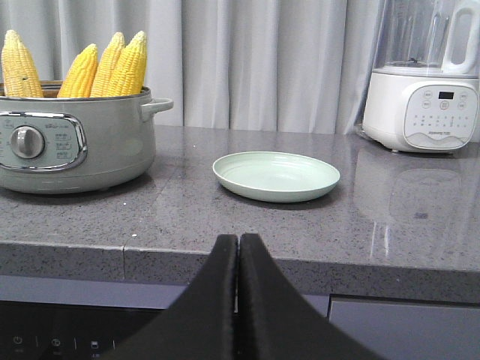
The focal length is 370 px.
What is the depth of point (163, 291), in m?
0.404
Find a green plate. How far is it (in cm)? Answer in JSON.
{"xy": [276, 175], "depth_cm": 61.3}
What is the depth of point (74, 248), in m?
0.391
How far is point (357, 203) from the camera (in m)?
0.519
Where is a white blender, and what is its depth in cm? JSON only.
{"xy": [423, 79], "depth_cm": 75.0}
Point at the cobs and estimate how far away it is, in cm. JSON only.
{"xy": [112, 66], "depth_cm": 60.4}
